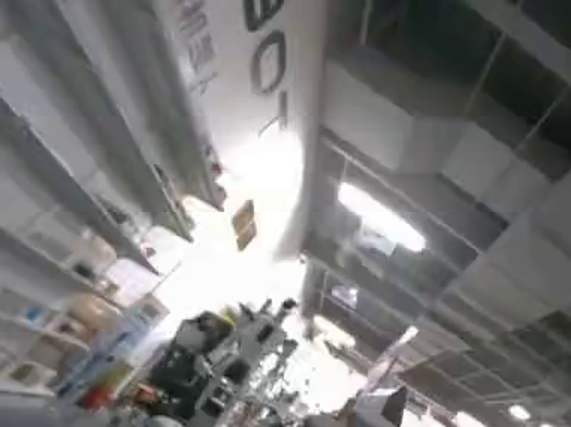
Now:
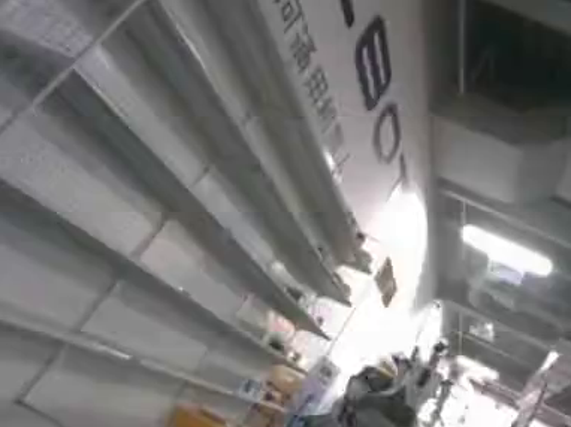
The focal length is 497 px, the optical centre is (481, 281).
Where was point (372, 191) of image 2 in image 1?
[241, 122]
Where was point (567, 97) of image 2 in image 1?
[468, 79]
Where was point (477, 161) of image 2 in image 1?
[366, 120]
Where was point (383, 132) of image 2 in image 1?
[264, 60]
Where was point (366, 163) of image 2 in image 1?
[238, 89]
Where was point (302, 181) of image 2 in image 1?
[149, 89]
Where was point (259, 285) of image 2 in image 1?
[68, 197]
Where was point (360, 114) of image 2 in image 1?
[239, 31]
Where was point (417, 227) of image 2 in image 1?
[290, 173]
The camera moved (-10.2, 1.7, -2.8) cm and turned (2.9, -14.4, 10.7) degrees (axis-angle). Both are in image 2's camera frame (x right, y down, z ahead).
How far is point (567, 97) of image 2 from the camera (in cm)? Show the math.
In image 1: (468, 79)
Lens distortion: small
Without the rotation = (468, 79) rotated by (-2.9, 14.4, -10.7) degrees = (558, 99)
Shift in x = 558 - 567 = -9 px, too small to triangulate
Depth by eye ≈ 536.6 cm
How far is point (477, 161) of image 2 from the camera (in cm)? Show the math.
In image 1: (366, 120)
Lens distortion: small
Without the rotation = (366, 120) rotated by (-2.9, 14.4, -10.7) degrees = (469, 164)
Shift in x = 469 - 477 = -8 px, too small to triangulate
Depth by eye ≈ 574.0 cm
